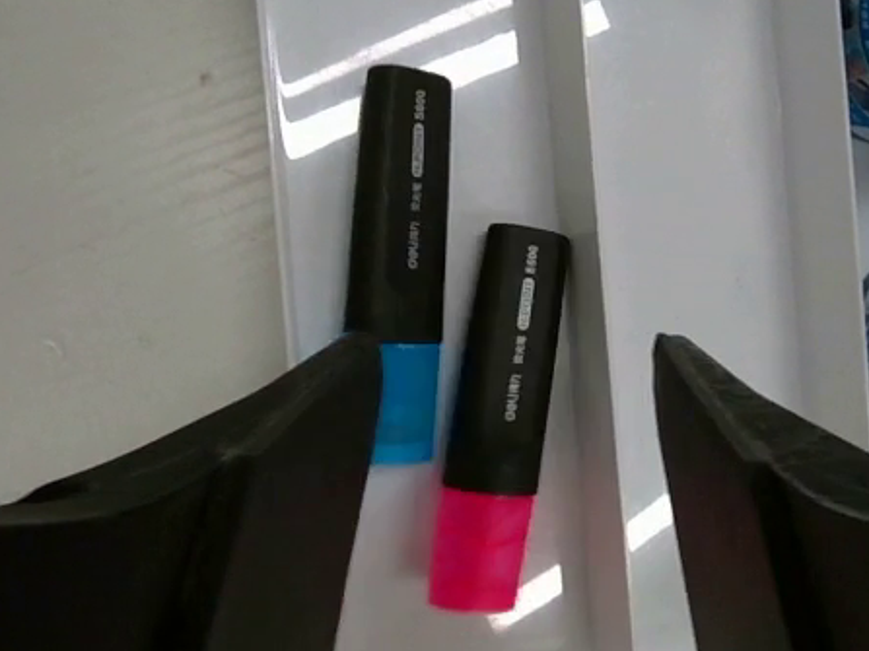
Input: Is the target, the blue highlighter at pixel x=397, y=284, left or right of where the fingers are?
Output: It's left for the blue highlighter at pixel x=397, y=284.
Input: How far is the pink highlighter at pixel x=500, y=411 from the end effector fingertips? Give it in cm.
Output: The pink highlighter at pixel x=500, y=411 is 5.7 cm away.
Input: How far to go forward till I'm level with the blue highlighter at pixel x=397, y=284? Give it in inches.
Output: Still 1.5 in.
